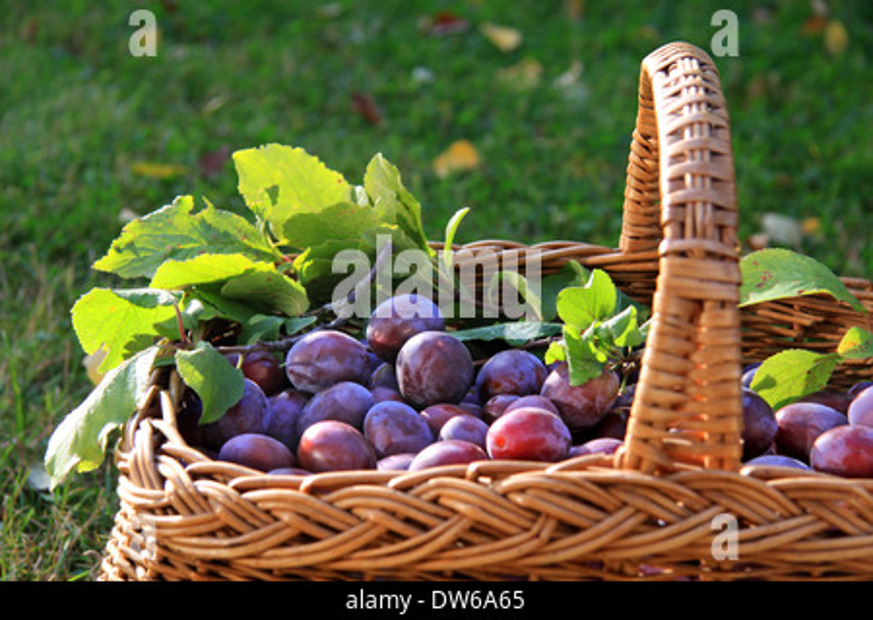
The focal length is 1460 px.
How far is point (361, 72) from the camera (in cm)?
147.3
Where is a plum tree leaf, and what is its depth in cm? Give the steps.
Pixel: (181, 239)
Endpoints: (94, 264), (257, 229)
Apparent size = sqrt((257 - 94)^2 + (264 - 229)^2) = 167 px
Actual size ≈ 9.0 cm
Depth = focal length * actual size / apparent size = 1460 * 9.0 / 167 = 78.7 cm
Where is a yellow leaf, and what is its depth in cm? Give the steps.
Pixel: (158, 169)
Endpoints: (130, 167), (187, 169)
Apparent size = sqrt((187 - 130)^2 + (169 - 167)^2) = 57 px
Actual size ≈ 4.8 cm
Depth = focal length * actual size / apparent size = 1460 * 4.8 / 57 = 122.9 cm
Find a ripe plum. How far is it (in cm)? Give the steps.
Pixel: (528, 436)
Endpoints: (487, 436), (571, 438)
Apparent size = sqrt((571 - 487)^2 + (438 - 436)^2) = 84 px
Actual size ≈ 3.8 cm
Depth = focal length * actual size / apparent size = 1460 * 3.8 / 84 = 66.0 cm
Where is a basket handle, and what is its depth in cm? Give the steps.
Pixel: (687, 268)
Endpoints: (679, 43), (691, 462)
Apparent size = sqrt((691 - 679)^2 + (462 - 43)^2) = 419 px
Actual size ≈ 17.4 cm
Depth = focal length * actual size / apparent size = 1460 * 17.4 / 419 = 60.6 cm
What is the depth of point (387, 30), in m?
1.574
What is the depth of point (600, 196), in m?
1.273
